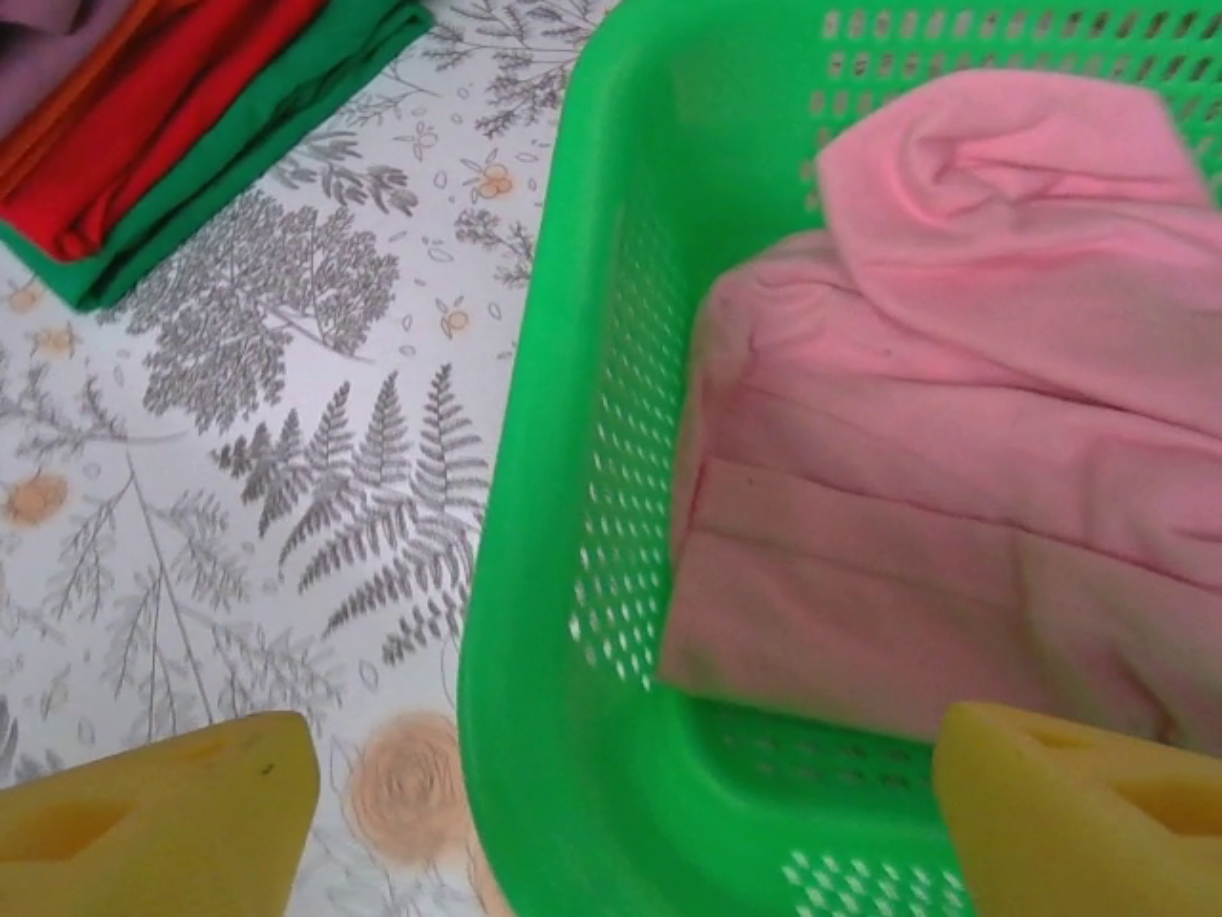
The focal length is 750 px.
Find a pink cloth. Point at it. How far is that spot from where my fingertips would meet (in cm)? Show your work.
Where the fingertips would meet: at (626, 742), depth ≈ 9.3 cm
Pink cloth: at (948, 478), depth ≈ 21.7 cm
Ahead = object depth - fingertip depth = 21.7 - 9.3 = 12.4 cm
Right of the fingertips ≈ 9.5 cm
Down from the fingertips ≈ -3.0 cm
Straight-line distance = sqrt(ahead^2 + right^2 + down^2) = sqrt(12.4^2 + 9.5^2 + (-3.0)^2) = 15.9 cm
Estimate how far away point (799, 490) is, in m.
0.23
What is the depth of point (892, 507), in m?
0.22
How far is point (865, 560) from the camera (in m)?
0.22
